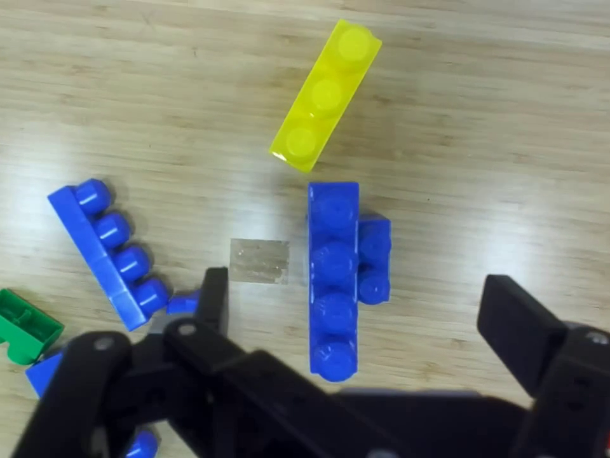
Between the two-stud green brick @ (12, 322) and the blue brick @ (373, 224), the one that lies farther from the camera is the two-stud green brick.
